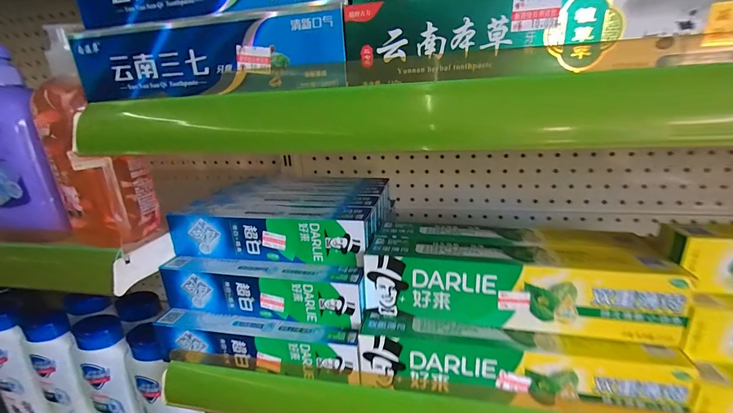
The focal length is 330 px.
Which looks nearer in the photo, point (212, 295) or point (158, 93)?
point (158, 93)

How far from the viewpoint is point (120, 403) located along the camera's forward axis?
1.311ft

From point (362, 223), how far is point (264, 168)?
1.274ft

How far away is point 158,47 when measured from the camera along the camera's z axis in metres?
0.216

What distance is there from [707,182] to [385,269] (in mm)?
537

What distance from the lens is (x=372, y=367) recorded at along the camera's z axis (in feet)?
0.897

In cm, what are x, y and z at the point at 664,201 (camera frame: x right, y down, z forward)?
(45.6, -0.8, 50.2)

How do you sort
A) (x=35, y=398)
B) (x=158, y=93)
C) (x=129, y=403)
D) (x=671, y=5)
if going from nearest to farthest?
(x=671, y=5) → (x=158, y=93) → (x=129, y=403) → (x=35, y=398)

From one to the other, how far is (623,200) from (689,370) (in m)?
0.364

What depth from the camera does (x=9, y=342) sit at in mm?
427

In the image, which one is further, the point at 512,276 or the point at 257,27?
the point at 512,276

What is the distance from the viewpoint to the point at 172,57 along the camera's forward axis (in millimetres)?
217

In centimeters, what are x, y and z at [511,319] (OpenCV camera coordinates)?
(11.6, 9.0, 26.2)

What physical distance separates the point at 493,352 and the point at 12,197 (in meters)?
0.459

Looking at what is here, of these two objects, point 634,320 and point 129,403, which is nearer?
point 634,320

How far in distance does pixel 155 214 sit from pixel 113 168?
5.5 centimetres

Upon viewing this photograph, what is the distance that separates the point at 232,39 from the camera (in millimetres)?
203

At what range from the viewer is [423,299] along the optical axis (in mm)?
277

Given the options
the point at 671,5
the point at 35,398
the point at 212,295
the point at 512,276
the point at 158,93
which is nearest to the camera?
the point at 671,5

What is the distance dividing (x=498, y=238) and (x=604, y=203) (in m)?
0.341

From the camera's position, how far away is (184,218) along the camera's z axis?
322 millimetres

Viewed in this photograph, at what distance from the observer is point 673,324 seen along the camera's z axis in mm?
233

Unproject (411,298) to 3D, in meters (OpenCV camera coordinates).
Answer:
(0.038, 0.078, 0.279)
